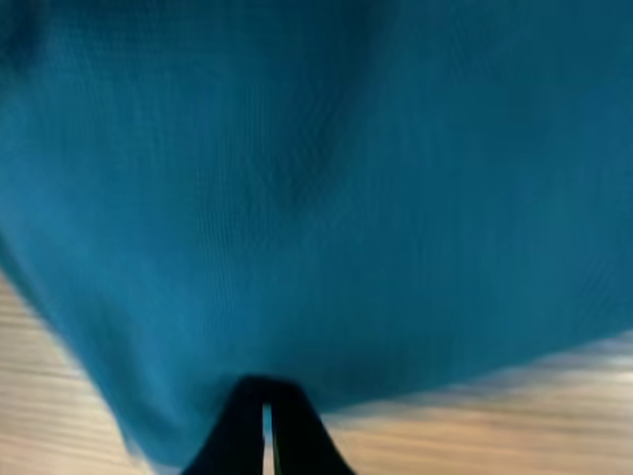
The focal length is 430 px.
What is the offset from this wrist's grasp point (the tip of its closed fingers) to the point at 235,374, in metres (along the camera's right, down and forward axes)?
(-0.015, 0.007, 0.034)

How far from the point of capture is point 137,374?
0.139m

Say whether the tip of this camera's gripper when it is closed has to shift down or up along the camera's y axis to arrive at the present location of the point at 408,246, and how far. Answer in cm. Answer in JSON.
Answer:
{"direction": "up", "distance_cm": 3.2}

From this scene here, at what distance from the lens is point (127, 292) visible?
12.5cm

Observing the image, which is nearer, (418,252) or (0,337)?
(418,252)

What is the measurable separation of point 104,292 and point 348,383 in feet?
0.259

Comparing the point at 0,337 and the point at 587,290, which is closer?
the point at 587,290

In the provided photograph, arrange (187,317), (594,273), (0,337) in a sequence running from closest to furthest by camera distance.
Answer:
(594,273)
(187,317)
(0,337)

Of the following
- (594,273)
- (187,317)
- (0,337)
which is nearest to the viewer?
(594,273)

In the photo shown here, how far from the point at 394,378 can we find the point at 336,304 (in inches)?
1.09

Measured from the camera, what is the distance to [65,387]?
0.516 feet

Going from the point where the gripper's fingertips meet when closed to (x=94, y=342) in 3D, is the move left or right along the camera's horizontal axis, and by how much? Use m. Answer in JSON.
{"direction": "left", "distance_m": 0.066}

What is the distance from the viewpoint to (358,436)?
5.37 inches

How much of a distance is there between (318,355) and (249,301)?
0.025 metres

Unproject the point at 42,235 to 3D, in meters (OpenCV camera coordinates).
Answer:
(-0.083, -0.001, 0.123)

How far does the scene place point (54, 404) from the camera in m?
0.164

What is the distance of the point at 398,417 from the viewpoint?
0.424ft

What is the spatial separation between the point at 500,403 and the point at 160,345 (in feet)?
0.326

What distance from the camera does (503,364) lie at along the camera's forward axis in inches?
4.48

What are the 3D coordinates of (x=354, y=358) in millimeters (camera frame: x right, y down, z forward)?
(10, 34, 121)

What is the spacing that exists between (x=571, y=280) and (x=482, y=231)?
0.90 inches

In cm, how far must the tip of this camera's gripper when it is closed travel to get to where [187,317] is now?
4.2

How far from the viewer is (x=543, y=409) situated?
11.8 centimetres

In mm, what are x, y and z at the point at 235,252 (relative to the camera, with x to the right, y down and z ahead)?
(-22, 4, 114)

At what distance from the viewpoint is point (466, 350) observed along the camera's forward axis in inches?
4.48

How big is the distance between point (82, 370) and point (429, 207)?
0.132 meters

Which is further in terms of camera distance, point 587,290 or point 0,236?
point 0,236
